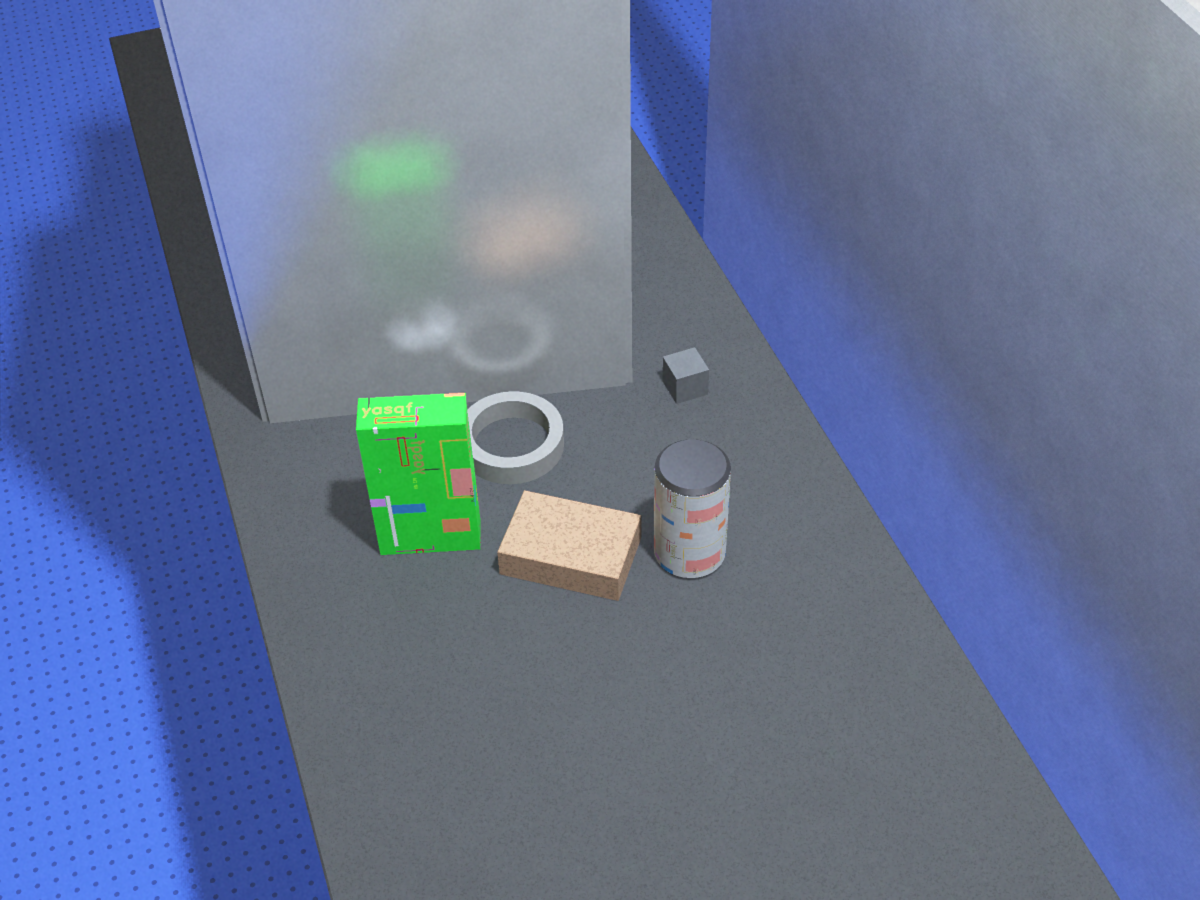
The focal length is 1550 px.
In reality, the box seen at (x=570, y=545) is 0.08m wide.
The real width of the cube seen at (x=685, y=375) is roughly 0.05m.
At full length, the box seen at (x=570, y=545) measures close to 0.12m.
Straight-line distance, the box seen at (x=570, y=545) to the roll of tape seen at (x=519, y=464): 0.12m.
